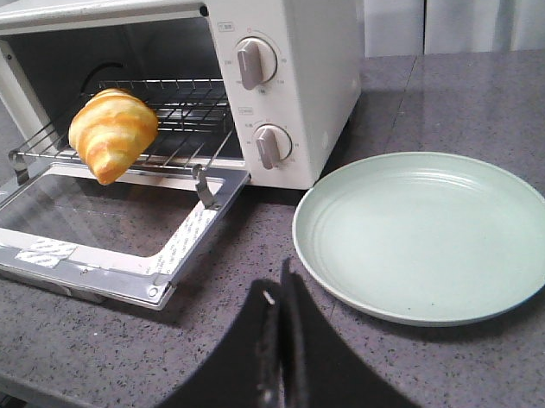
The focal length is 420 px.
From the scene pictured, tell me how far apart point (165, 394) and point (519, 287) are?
9.62 inches

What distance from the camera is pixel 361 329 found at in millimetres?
299

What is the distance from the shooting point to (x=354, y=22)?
0.462 metres

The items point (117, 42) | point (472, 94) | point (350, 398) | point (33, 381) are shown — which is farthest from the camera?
point (117, 42)

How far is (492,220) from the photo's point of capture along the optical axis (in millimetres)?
351

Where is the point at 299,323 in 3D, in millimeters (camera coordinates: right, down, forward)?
(5, 24, 88)

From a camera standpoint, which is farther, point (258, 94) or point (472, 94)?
point (472, 94)

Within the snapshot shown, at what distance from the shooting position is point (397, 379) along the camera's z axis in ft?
0.879

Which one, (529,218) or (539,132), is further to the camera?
(539,132)

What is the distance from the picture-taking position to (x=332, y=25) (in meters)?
0.390

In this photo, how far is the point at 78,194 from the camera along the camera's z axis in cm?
50.6

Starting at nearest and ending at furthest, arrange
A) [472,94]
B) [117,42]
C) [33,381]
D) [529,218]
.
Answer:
[33,381], [529,218], [472,94], [117,42]

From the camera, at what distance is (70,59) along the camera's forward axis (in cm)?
51.9

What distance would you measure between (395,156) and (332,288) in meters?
0.175

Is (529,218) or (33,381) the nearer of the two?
(33,381)

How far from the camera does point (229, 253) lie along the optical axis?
38.3 cm

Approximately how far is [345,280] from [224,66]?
0.637ft

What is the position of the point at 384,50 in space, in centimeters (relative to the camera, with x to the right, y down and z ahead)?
(18.0, -24.7, 68.3)

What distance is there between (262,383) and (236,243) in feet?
1.068

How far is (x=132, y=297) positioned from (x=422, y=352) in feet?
0.668

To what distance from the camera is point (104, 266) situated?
0.346 metres

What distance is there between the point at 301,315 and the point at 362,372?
22 millimetres

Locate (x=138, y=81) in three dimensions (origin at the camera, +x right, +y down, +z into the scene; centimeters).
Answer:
(-19.3, -17.7, 61.2)
